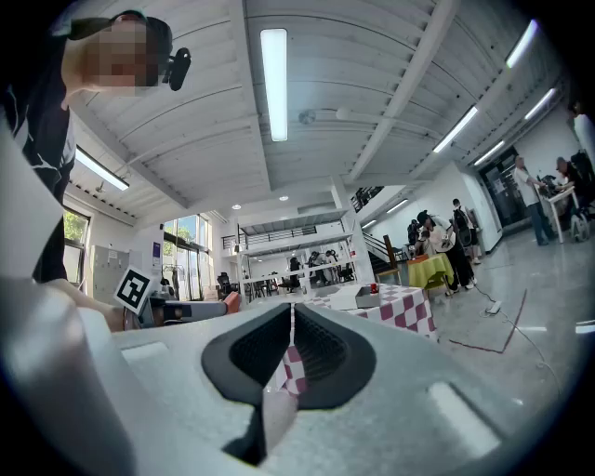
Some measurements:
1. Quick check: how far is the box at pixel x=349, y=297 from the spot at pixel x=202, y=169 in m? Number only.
2.74
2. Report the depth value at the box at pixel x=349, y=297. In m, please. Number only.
0.68
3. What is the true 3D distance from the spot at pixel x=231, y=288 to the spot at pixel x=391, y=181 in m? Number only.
6.31
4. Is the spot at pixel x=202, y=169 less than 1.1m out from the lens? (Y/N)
N
